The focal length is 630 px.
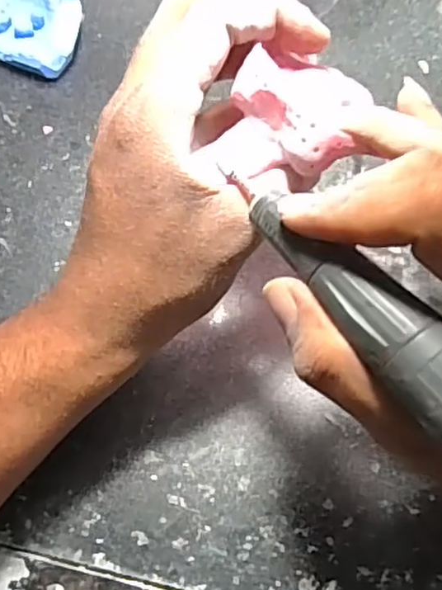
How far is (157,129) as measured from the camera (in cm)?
21.5

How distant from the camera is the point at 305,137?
22.2cm

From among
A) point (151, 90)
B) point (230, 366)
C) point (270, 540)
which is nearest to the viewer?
point (151, 90)

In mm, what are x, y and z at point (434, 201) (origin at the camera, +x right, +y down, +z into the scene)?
(56, -24, 171)

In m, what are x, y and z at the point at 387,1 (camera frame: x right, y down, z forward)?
(0.101, -0.178, 0.400)

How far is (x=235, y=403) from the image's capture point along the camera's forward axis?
0.947ft

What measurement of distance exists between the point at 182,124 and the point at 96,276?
0.06 m

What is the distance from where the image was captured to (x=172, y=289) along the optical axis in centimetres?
23.1

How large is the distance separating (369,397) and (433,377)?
2.5cm

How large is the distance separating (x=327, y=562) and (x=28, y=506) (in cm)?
13.2

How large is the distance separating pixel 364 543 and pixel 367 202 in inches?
6.19

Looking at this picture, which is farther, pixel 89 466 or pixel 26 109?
pixel 26 109

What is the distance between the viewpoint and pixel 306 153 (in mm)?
224

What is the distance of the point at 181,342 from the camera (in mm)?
300

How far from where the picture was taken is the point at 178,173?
218 millimetres

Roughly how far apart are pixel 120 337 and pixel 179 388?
6.5cm

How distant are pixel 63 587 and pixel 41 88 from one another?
0.877 ft

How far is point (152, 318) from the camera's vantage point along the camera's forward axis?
0.24 metres

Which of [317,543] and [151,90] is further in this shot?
[317,543]

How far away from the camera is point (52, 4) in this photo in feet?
1.22

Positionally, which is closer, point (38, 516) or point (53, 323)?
point (53, 323)

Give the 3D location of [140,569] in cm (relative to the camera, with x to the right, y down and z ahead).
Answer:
(-3.5, 11.7, 26.0)

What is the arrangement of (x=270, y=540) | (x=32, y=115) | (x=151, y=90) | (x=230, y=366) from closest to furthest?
(x=151, y=90)
(x=270, y=540)
(x=230, y=366)
(x=32, y=115)
